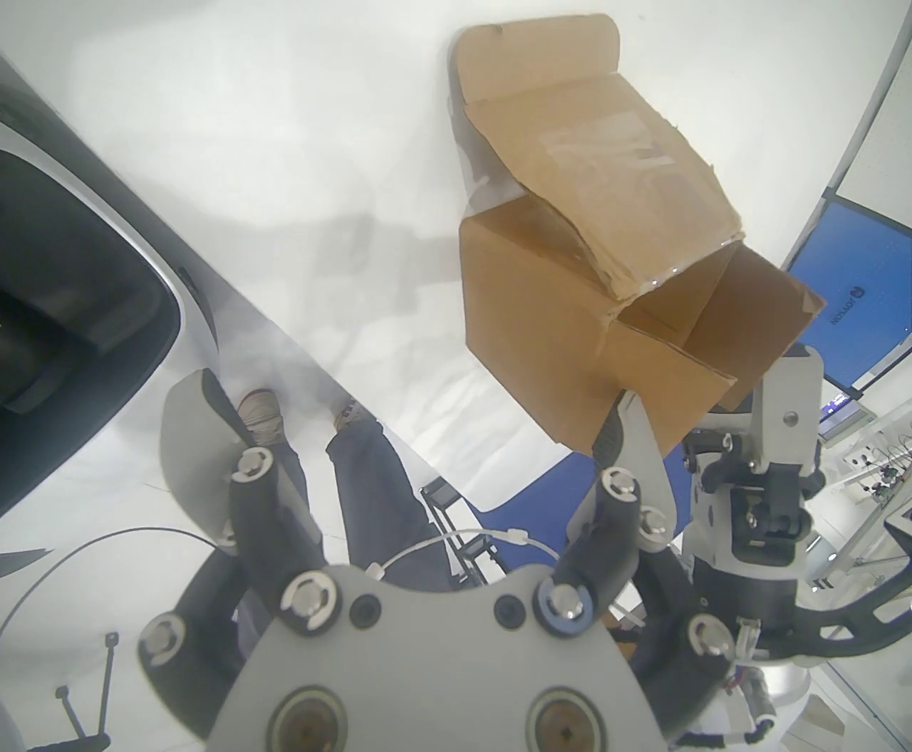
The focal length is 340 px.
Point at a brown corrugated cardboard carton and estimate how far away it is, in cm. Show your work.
Pixel: (622, 212)
Endpoints: (458, 75), (709, 408)
Size in pixels = √((709 - 458)² + (408 - 75)²) = 417 px
Real size ≈ 13.4 cm
Depth = focal length × real size / size in pixels = 340 × 13.4 / 417 = 10.9 cm
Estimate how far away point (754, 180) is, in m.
0.27
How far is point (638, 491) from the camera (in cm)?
8.3
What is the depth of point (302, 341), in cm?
14.7
